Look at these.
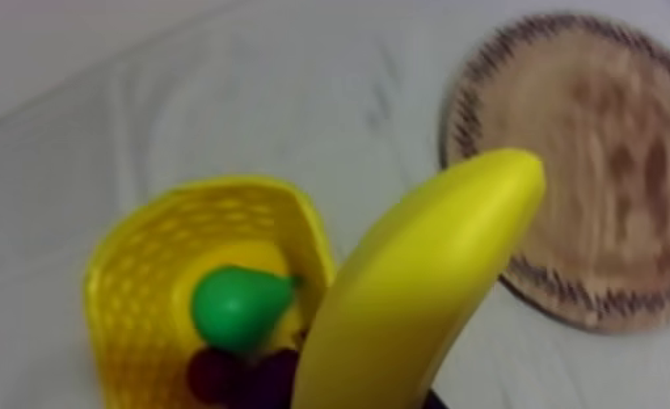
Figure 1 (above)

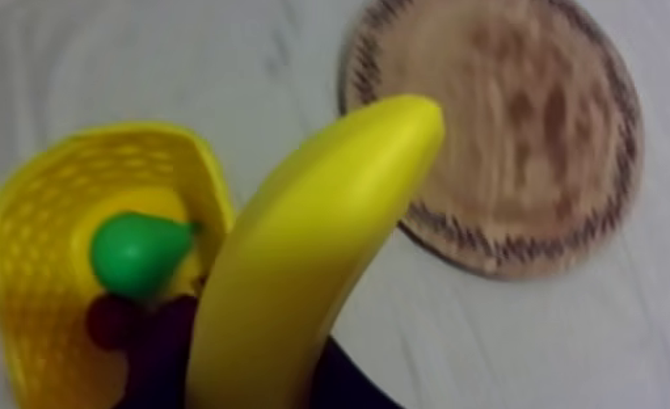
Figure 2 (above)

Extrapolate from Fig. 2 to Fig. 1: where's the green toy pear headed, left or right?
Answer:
right
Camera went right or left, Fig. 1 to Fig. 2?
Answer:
right
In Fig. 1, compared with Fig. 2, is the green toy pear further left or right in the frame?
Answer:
right
